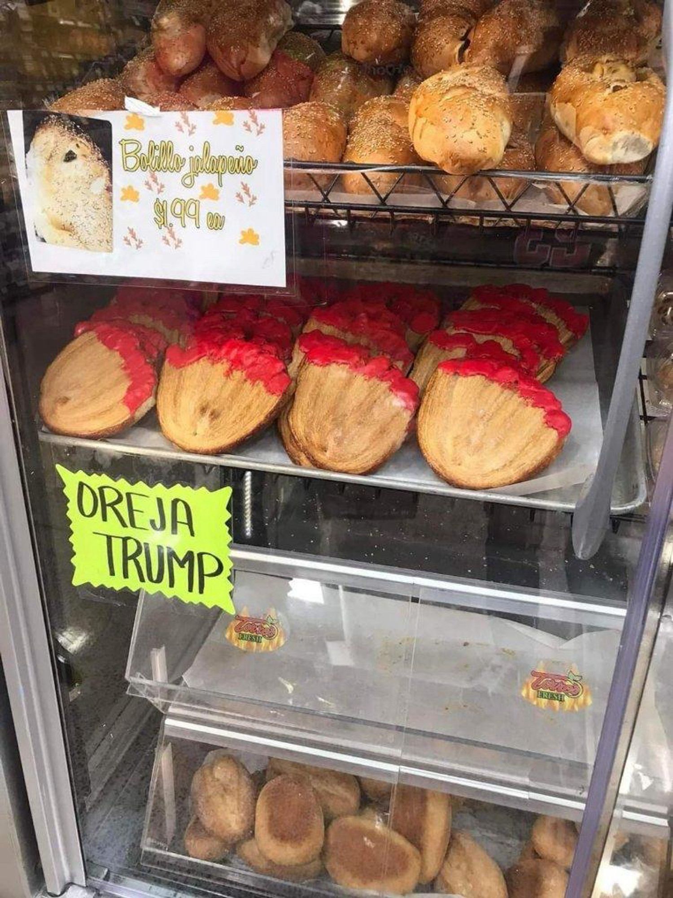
| closer to camera (the green sign at column 150, row 538 vs the bread roll at column 608, row 108) | the bread roll |
| max-extent winner the printed price sign at column 155, row 193 vs the green sign at column 150, row 538 | the printed price sign |
| the printed price sign at column 155, row 193 distance from lens | 88.5 cm |
| the palmera pastry at column 489, row 424 camera distance | 93.7 cm |
